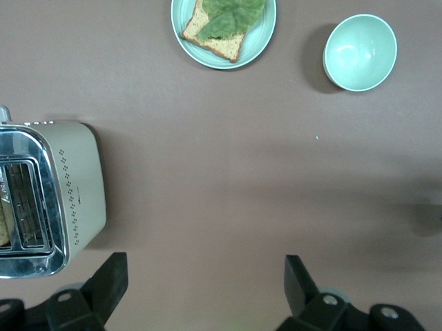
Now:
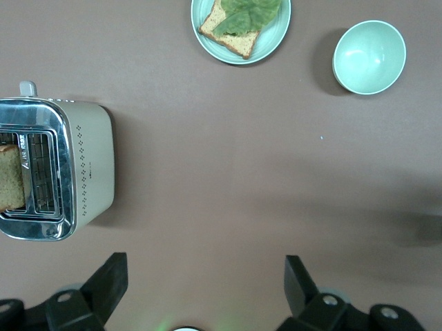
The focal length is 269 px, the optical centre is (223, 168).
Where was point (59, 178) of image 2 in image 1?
[45, 209]
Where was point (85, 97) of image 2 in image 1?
[65, 115]
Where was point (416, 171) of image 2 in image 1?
[413, 163]
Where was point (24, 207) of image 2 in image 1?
[9, 244]
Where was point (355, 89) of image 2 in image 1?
[347, 86]
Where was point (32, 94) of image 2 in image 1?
[6, 119]
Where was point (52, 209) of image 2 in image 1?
[41, 242]
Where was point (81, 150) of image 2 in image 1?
[67, 176]
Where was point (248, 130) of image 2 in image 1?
[241, 136]
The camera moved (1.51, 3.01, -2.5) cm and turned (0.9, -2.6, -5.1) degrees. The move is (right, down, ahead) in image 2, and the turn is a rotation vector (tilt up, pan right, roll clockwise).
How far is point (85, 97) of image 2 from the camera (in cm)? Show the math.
In image 1: (65, 115)
Lens distortion: small
With the camera's turn undone = (65, 115) rotated by (-0.9, 2.6, 5.1) degrees = (86, 108)
Shift in y = 108 - 97 = 11 px
Pixels from centre = 108 - 168 = -60 px
Depth = (focal length · move down - pixels from centre · move ahead) / shift = (269 · 3.01 - (-60) · (-2.5)) / 11 = (809.69 - 150) / 11 = 659.69 / 11 = 60.0 cm
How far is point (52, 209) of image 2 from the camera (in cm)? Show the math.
In image 1: (41, 242)
Lens distortion: small
With the camera's turn undone = (41, 242) rotated by (-0.9, 2.6, 5.1) degrees = (52, 229)
Shift in y = 229 - 209 = 20 px
Pixels from centre = 229 - 168 = 61 px
Depth = (focal length · move down - pixels from centre · move ahead) / shift = (269 · 3.01 - 61 · (-2.5)) / 20 = (809.69 - (-152.5)) / 20 = 962.19 / 20 = 48.1 cm
